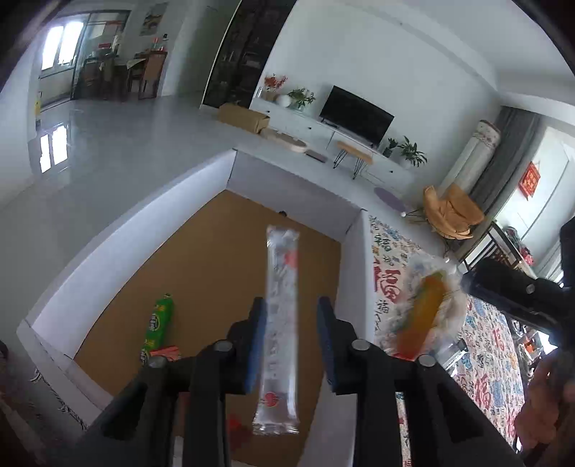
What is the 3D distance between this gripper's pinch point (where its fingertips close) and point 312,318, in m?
0.200

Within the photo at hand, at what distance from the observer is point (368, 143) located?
2529 millimetres

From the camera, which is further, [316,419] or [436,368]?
[316,419]

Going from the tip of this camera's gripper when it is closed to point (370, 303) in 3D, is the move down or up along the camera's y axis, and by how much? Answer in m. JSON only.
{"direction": "down", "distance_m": 0.032}

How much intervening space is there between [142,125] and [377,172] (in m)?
2.916

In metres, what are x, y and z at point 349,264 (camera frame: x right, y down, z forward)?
(0.100, 0.030, 0.370)

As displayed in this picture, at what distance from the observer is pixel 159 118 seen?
2067mm

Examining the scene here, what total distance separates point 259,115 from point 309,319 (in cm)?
261.7

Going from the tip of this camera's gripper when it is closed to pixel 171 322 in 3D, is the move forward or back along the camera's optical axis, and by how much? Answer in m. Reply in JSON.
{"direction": "forward", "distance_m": 0.099}

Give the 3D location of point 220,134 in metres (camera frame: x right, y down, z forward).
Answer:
(-0.767, -1.241, 2.140)

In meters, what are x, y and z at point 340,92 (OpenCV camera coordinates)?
(0.624, -1.937, 2.241)

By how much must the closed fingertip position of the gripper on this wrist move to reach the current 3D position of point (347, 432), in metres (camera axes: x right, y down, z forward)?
(0.048, 0.120, 0.001)

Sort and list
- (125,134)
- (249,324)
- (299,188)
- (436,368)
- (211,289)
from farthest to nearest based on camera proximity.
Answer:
(125,134), (299,188), (211,289), (249,324), (436,368)

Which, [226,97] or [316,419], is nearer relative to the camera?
[316,419]

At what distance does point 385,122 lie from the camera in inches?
90.69

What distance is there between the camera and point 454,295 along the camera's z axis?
0.447m

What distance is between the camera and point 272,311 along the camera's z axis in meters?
0.138

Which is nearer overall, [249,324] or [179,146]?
[249,324]

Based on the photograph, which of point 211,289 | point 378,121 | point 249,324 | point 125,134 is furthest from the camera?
point 378,121

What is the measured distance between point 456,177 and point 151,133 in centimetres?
359.9

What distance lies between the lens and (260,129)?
2429 mm

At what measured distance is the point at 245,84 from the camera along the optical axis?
234.2 centimetres

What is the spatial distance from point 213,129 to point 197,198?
2.348 meters

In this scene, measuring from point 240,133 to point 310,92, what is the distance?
105.8 centimetres

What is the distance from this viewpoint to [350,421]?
0.458ft

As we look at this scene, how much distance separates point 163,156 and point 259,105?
5.233ft

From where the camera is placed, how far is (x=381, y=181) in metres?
2.587
